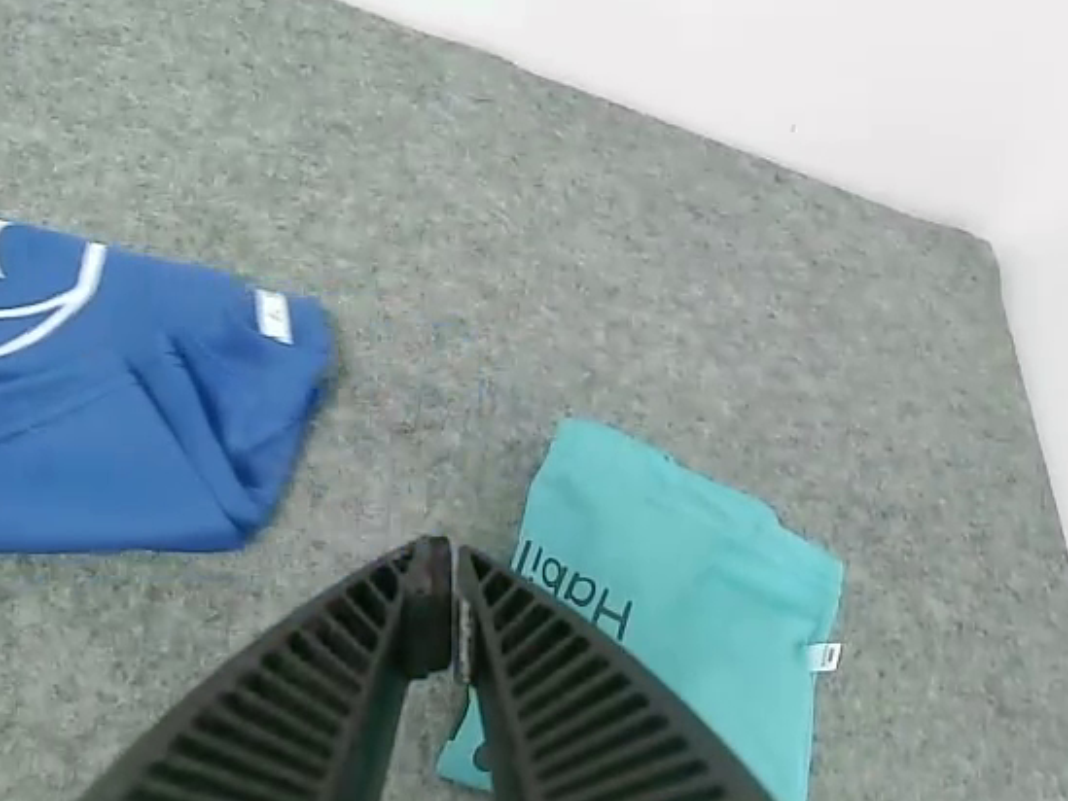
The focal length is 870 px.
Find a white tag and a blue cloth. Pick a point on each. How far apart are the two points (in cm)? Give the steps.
White tag: at (271, 304), depth ≈ 38.9 cm
Blue cloth: at (670, 557), depth ≈ 39.9 cm
Gap in the image plane ≈ 21.2 cm
Depth gap = 39.9 - 38.9 = 1.0 cm
Distance = √(gap in the image plane² + depth gap²) = √(21.2² + 1.0²) = 21.2 cm
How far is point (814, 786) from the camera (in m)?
0.40
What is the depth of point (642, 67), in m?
0.54
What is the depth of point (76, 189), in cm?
39.0
